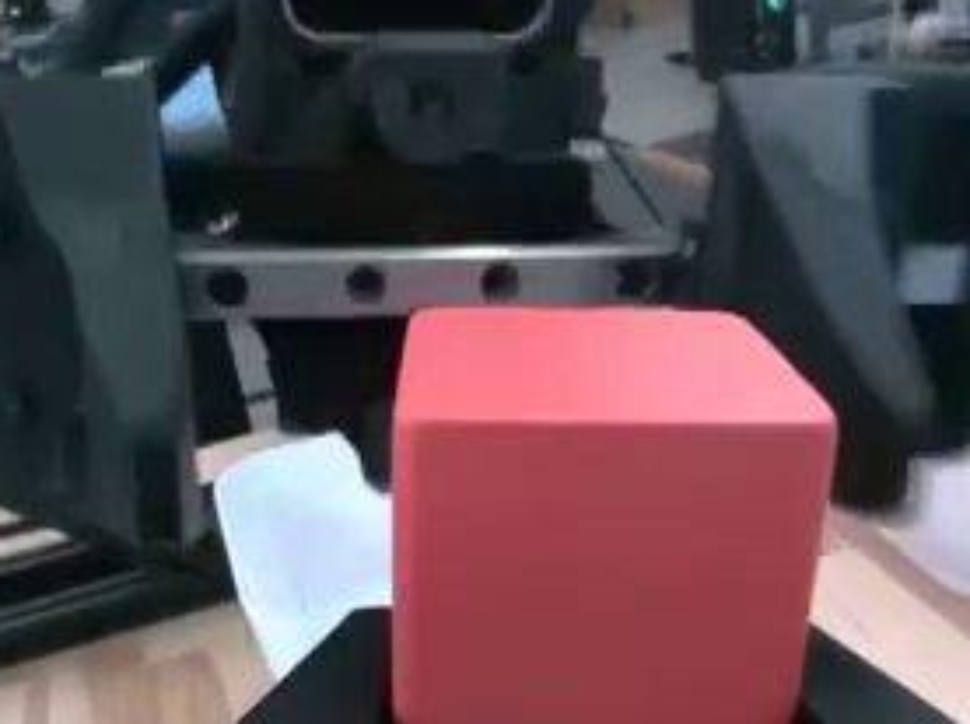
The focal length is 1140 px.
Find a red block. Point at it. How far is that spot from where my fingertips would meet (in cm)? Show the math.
Where the fingertips would meet: pixel (531, 662), depth ≈ 10.9 cm
Red block: pixel (614, 438), depth ≈ 7.4 cm
Ahead = object depth − fingertip depth = 7.4 − 10.9 = -3.5 cm
Right of the fingertips ≈ 0.2 cm
Down from the fingertips ≈ -2.0 cm
Straight-line distance = √(ahead² + right² + down²) = √((-3.5)² + 0.2² + (-2.0)²) = 4.0 cm
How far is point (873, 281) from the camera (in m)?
0.13
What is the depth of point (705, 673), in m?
0.08
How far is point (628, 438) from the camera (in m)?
0.07
